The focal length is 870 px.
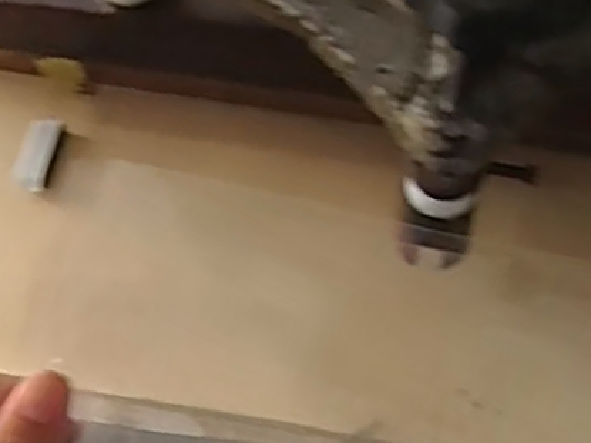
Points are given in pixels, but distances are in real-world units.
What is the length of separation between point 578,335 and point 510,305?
0.086 ft

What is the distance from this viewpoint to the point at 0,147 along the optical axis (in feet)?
1.188

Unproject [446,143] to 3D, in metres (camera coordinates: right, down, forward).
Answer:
(0.040, -0.021, 0.234)

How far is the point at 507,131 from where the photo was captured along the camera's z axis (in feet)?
0.794

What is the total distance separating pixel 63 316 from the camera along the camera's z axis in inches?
13.18

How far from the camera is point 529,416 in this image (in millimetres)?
302

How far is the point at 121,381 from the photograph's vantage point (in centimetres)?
31.6

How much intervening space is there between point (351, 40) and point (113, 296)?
0.466 feet

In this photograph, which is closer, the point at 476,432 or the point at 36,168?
the point at 476,432

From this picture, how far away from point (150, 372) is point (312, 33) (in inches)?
5.42

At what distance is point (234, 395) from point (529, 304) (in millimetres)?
113

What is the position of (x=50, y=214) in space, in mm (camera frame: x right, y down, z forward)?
(-98, -3, 351)

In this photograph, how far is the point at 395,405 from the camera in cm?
30.9

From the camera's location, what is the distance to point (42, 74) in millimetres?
387

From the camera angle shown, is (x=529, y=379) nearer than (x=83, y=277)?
Yes

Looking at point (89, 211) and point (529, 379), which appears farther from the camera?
point (89, 211)

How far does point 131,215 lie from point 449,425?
0.148 meters

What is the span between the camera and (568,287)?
0.323 metres

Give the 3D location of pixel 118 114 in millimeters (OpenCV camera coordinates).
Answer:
(-75, -46, 375)

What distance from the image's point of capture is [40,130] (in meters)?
0.362

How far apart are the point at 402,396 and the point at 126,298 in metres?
0.112
